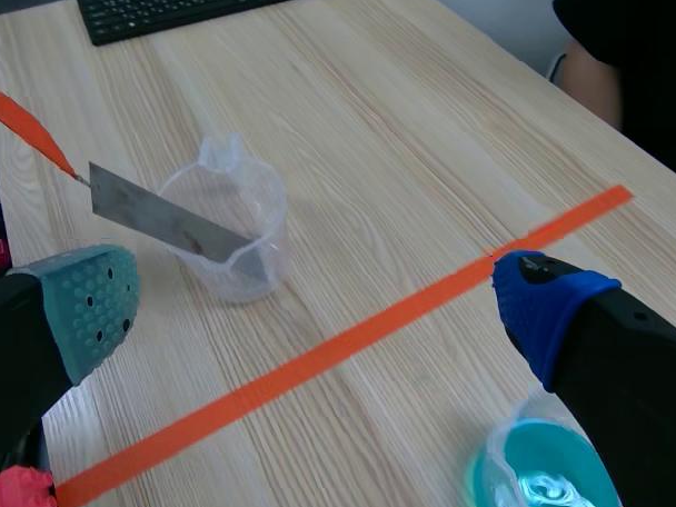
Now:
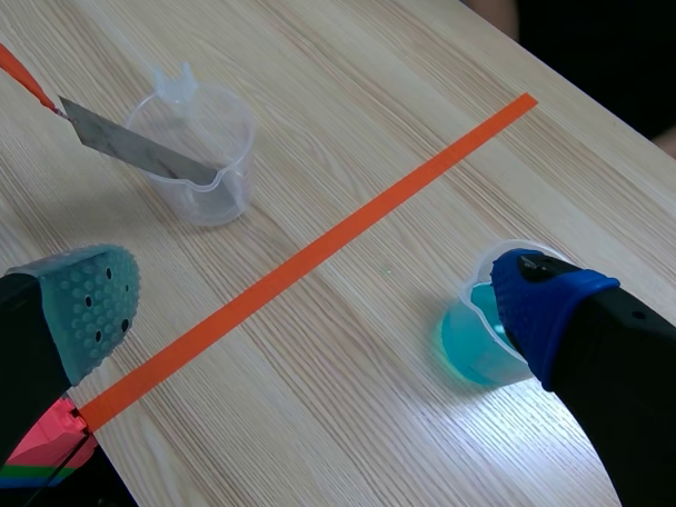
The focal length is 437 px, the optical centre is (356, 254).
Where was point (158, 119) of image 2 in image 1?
[196, 188]
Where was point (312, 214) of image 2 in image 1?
[347, 300]
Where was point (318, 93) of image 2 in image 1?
[378, 170]
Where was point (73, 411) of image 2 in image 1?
[48, 489]
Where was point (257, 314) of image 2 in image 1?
[263, 408]
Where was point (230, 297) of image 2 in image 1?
[239, 383]
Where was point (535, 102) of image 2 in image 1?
[630, 196]
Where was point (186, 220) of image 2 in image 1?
[213, 292]
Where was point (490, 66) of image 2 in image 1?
[578, 152]
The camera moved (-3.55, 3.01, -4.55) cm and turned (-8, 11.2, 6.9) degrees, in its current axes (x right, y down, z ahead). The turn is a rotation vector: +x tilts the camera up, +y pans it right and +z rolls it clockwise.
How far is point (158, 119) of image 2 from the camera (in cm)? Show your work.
Same point in image 1: (196, 188)
Lens distortion: small
Without the rotation = (196, 188) rotated by (8, -11.2, -6.9) degrees = (71, 142)
Parallax in x = 71 - 158 = -87 px
Pixels from centre = 71 - 356 = -285 px
Depth = (focal length * move right - pixels from centre * move ahead) / parallax = (437 * (-3.55) - (-285) * (-4.55)) / (-87) = (-1551.35 - 1296.75) / (-87) = -2848.1 / (-87) = 32.7 cm
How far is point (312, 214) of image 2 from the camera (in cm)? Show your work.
Same point in image 1: (347, 300)
Lens distortion: small
Without the rotation = (347, 300) rotated by (8, -11.2, -6.9) degrees = (262, 245)
Parallax in x = 262 - 312 = -50 px
Pixels from centre = 262 - 356 = -94 px
Depth = (focal length * move right - pixels from centre * move ahead) / parallax = (437 * (-3.55) - (-94) * (-4.55)) / (-50) = (-1551.35 - 427.7) / (-50) = -1979.05 / (-50) = 39.6 cm
